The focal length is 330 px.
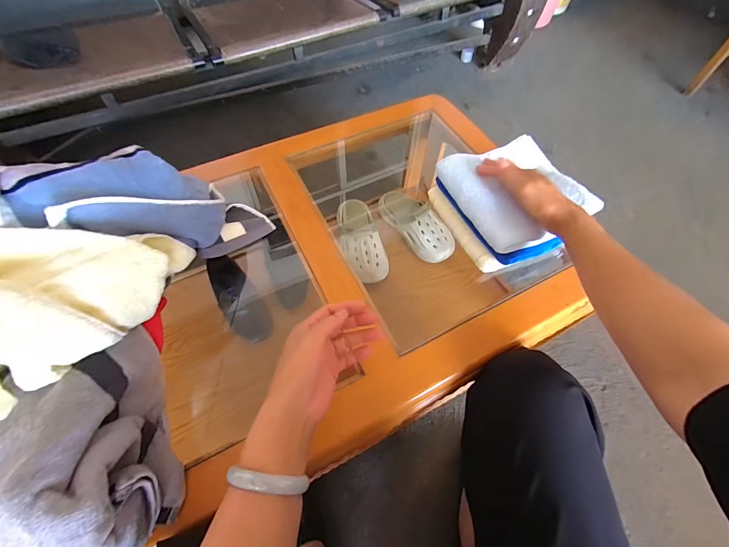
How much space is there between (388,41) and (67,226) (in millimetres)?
1255

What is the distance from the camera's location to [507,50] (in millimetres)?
1374

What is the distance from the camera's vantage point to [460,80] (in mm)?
1547

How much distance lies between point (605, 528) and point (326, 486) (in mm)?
486

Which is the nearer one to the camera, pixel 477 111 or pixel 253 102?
pixel 253 102

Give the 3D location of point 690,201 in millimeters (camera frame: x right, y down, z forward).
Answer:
(1132, -248, 1132)

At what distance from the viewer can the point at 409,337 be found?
2.726ft

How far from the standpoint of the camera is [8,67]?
2.749 ft

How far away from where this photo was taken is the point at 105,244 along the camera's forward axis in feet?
1.138

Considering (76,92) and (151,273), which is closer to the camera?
(151,273)

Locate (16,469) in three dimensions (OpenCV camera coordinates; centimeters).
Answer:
(-28.4, 16.0, 26.6)

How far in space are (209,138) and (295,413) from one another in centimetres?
127.2

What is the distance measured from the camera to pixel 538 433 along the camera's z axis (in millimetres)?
370

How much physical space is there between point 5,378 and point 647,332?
2.041 ft

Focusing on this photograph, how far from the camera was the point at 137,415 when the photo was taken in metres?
0.361

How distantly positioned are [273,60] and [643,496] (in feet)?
4.874

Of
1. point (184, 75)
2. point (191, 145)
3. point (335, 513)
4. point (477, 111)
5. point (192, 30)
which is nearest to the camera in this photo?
point (335, 513)

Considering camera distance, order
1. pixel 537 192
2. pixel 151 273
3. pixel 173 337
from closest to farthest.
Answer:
pixel 151 273 → pixel 537 192 → pixel 173 337

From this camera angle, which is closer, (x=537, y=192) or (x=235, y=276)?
(x=537, y=192)

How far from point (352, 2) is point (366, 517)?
4.903 feet

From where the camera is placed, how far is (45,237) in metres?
0.338

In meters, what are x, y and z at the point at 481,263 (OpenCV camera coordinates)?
(0.181, -0.016, 0.507)

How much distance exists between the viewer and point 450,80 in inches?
61.48
